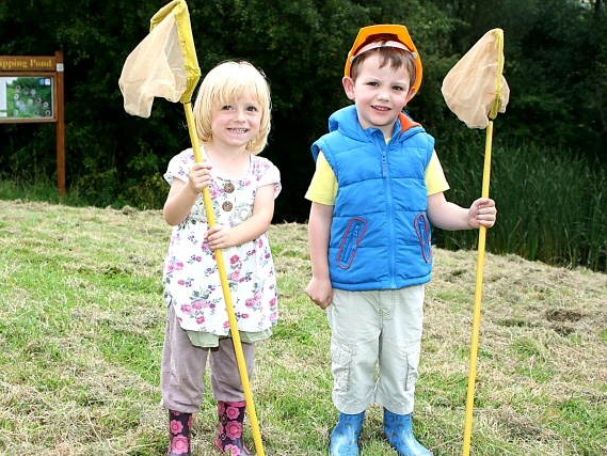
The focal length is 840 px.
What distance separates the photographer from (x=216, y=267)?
8.64 feet

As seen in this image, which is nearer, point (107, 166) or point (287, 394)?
point (287, 394)

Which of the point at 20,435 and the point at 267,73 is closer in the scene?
the point at 20,435

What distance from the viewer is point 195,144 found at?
2430 mm

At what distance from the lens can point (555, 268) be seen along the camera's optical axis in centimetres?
648

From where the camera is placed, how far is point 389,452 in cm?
291

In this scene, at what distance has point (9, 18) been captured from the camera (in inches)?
464

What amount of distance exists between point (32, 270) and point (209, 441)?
2.36 meters

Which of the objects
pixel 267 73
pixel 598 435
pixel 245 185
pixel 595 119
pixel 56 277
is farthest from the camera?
pixel 595 119

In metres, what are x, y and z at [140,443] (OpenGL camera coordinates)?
(-0.56, -0.74, -2.85)

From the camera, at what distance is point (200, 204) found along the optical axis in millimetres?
2624

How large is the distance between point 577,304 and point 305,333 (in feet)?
6.14

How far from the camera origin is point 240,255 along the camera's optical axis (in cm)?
266

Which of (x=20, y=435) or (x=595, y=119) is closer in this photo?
(x=20, y=435)

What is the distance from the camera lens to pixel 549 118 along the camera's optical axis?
45.2ft

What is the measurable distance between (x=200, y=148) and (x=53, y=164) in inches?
395

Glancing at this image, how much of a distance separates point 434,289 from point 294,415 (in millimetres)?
2288

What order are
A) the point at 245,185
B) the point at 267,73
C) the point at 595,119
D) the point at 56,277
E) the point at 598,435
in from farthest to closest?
the point at 595,119
the point at 267,73
the point at 56,277
the point at 598,435
the point at 245,185

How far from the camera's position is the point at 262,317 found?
2.70 m

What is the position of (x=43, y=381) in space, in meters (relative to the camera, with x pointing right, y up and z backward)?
(-1.02, -0.60, -3.26)

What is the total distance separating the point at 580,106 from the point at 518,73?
1.18 metres

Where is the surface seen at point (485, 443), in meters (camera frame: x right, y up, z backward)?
(0.66, -0.78, -3.02)

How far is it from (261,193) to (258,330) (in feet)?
1.45
